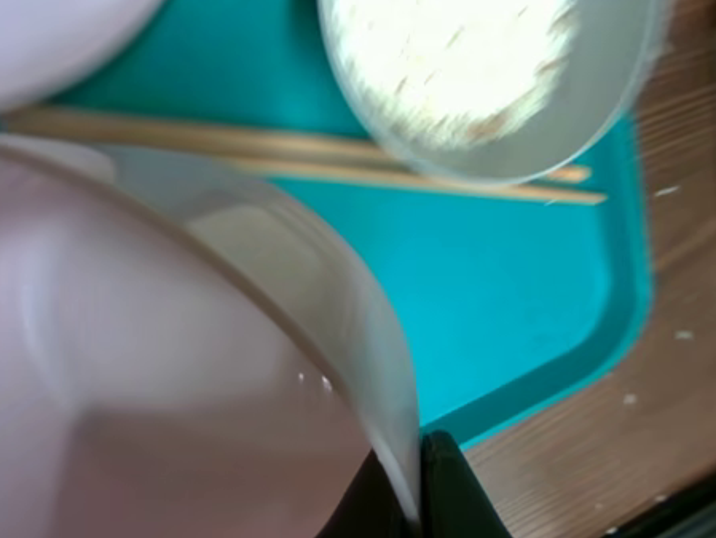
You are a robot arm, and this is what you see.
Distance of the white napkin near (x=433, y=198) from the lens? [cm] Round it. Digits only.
No white napkin in view

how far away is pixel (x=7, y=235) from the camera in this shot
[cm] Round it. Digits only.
14

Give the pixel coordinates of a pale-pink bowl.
(x=115, y=396)

